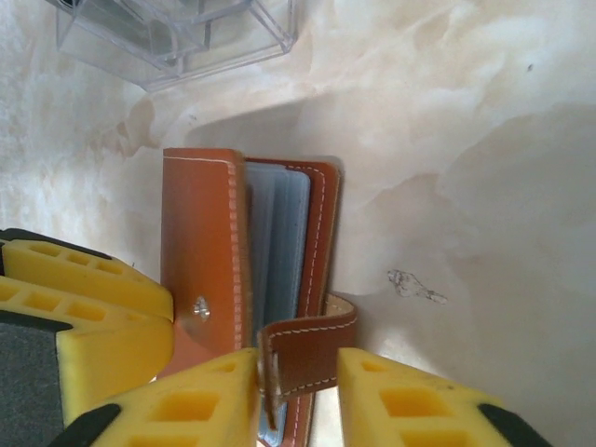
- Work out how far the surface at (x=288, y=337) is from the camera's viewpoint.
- Maybe 9.3 cm.
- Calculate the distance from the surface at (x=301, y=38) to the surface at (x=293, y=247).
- 6.9 cm or so.
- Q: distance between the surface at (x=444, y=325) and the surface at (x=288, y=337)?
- Approximately 4.1 cm.
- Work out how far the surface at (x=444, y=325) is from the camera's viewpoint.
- The surface at (x=444, y=325) sits about 9.5 cm away.
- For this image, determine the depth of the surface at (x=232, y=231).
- 10.1 cm, roughly.
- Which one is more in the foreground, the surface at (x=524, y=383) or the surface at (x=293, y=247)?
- Pretty sure it's the surface at (x=524, y=383).
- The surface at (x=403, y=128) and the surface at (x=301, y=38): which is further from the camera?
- The farther one is the surface at (x=301, y=38).
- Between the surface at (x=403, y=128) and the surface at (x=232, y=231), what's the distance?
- Looks like 5.5 cm.
